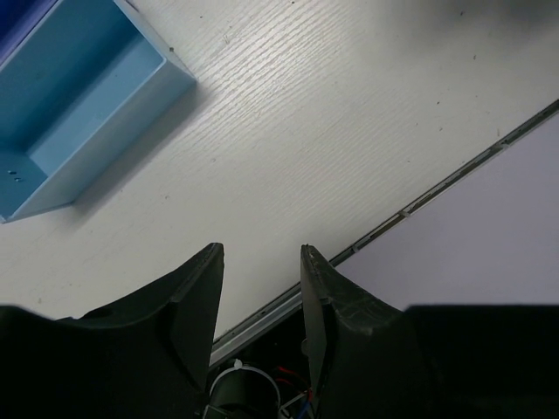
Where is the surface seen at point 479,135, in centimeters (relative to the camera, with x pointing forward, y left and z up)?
(28.2, -17.2, 6.4)

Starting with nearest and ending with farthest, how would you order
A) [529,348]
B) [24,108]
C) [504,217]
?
[529,348] < [24,108] < [504,217]

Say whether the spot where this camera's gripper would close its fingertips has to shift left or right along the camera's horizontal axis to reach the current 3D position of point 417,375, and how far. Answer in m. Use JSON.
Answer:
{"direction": "right", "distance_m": 0.020}

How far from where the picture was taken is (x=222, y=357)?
32.7 cm

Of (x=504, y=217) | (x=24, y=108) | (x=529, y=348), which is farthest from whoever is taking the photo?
(x=504, y=217)

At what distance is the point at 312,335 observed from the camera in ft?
0.31

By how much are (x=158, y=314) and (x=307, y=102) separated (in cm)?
24.8

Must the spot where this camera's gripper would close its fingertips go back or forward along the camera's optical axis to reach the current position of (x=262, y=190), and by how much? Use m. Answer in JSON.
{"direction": "forward", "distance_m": 0.152}

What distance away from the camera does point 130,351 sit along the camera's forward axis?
55 millimetres

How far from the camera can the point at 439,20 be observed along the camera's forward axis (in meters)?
0.27

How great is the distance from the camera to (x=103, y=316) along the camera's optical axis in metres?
0.07

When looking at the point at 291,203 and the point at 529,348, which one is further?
the point at 291,203

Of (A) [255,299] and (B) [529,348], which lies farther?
(A) [255,299]

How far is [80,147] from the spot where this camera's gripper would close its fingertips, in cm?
16.0

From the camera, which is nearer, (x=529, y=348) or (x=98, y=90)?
(x=529, y=348)

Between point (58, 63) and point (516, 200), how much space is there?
1.260ft

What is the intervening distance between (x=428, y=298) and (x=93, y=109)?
340mm

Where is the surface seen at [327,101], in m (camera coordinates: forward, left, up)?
(0.285, -0.045, 0.093)

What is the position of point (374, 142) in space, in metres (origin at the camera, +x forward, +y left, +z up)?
(0.289, -0.085, 0.059)

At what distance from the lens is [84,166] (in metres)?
0.26

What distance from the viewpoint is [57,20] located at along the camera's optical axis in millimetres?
224

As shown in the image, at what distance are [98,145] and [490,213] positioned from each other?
320mm

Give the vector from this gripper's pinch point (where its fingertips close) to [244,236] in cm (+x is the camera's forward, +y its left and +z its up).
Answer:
(16.1, 2.0, -0.4)

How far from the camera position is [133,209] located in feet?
1.02

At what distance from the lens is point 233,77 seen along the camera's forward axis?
0.939ft

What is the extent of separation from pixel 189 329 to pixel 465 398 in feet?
0.25

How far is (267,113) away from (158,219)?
0.14m
